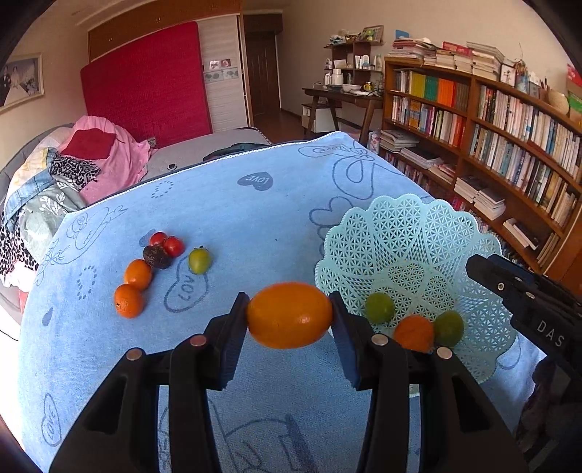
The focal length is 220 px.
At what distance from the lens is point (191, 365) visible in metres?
0.06

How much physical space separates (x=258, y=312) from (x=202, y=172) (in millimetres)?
433

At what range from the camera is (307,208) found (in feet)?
1.08

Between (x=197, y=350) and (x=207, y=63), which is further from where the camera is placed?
(x=207, y=63)

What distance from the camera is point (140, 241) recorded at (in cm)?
29.2

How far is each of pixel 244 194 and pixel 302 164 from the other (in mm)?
145

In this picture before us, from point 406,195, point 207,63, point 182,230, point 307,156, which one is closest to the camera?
point 406,195

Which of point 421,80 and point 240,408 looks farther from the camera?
point 421,80

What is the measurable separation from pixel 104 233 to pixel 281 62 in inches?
210.85

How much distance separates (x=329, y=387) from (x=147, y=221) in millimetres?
361

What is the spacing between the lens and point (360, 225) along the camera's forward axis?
0.769 feet

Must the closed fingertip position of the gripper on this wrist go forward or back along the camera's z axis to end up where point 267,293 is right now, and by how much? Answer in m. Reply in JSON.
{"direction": "back", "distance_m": 0.023}

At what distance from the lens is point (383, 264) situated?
0.24m

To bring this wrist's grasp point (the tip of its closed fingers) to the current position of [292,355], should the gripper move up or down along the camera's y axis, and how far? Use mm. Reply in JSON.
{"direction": "down", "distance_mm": 69}

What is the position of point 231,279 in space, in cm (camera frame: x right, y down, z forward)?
(-6.5, 4.4, 24.7)

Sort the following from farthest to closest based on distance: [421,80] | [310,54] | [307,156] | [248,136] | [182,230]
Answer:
[310,54] → [248,136] → [421,80] → [307,156] → [182,230]

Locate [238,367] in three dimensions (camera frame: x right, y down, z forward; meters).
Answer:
(-0.046, 0.115, 0.175)

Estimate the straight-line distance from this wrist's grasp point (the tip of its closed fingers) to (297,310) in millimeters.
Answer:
32

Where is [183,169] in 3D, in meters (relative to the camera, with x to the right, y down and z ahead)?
(-0.255, -0.171, 0.482)

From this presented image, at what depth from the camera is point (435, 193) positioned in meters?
1.32

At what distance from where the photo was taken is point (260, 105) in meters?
4.55

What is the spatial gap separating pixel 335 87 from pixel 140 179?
6.221 ft

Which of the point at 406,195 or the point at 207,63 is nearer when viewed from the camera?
the point at 406,195

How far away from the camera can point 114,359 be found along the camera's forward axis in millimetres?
162

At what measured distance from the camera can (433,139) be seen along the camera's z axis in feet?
3.81

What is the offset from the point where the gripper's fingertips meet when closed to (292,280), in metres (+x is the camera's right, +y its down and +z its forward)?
(0.004, 0.009, 0.112)

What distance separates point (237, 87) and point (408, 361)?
11.698ft
